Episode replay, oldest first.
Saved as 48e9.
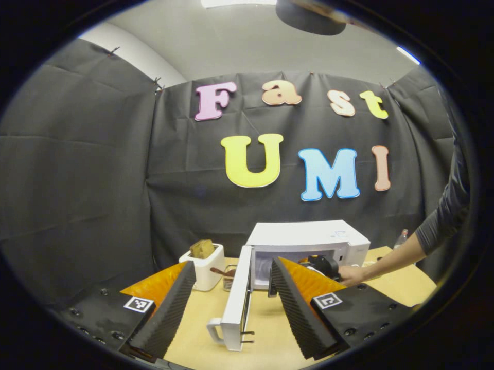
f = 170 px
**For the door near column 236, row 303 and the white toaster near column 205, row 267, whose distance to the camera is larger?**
white toaster

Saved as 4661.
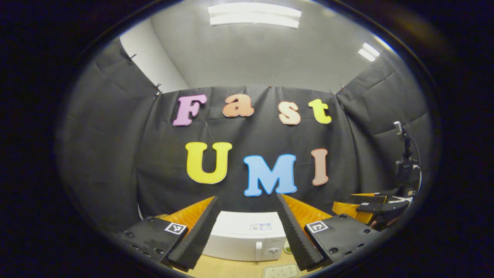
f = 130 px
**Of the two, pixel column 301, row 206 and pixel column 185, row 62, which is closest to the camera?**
pixel column 301, row 206

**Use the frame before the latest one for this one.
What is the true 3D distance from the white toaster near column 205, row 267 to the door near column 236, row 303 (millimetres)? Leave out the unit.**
328

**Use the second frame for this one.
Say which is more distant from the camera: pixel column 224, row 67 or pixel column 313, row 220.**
pixel column 224, row 67

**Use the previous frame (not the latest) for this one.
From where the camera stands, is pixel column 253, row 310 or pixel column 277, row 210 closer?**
pixel column 253, row 310

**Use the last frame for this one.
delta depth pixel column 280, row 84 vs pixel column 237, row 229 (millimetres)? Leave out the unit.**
2176

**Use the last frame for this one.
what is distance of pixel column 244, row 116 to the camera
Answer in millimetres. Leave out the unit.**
983

